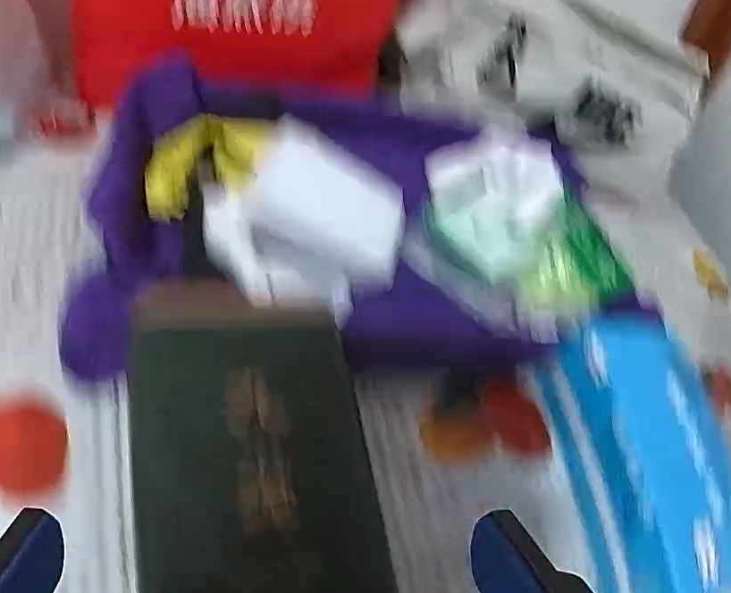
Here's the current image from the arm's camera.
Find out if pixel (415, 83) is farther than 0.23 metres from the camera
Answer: yes
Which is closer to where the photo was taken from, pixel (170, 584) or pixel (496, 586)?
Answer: pixel (496, 586)
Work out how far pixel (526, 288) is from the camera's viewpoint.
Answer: 0.331 metres
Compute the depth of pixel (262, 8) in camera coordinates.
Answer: 0.335 metres
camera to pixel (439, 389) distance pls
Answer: 0.286 metres
